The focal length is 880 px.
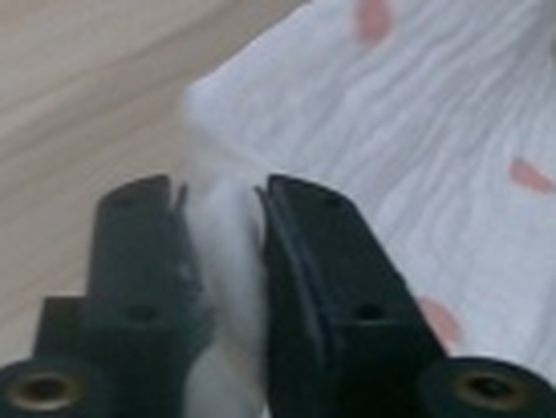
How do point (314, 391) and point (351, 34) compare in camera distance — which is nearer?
point (314, 391)

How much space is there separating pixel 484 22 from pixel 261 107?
10.3 centimetres

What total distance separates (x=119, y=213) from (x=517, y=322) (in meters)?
0.17

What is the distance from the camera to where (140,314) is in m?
0.08

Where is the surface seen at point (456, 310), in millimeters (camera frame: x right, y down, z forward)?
(45, 26, 240)

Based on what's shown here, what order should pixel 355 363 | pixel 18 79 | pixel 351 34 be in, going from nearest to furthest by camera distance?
pixel 355 363
pixel 351 34
pixel 18 79

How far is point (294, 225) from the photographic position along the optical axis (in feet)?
0.32

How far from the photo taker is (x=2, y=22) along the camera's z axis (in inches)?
10.38

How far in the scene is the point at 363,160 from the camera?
223 mm

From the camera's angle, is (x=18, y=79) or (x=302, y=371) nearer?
(x=302, y=371)

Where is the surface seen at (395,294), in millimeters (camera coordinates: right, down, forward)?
(10, 8, 84)

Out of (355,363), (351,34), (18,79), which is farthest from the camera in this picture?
(18,79)

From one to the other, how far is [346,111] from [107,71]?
0.302ft

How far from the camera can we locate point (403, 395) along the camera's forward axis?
0.08 meters

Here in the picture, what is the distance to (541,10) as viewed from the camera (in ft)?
0.92

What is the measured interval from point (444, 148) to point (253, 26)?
3.43 inches

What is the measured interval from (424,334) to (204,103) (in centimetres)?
8.8

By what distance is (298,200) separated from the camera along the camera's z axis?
10.4cm

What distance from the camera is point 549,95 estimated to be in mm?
324

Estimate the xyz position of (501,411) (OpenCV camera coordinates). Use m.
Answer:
(0.017, 0.016, 0.071)

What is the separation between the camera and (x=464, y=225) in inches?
10.27
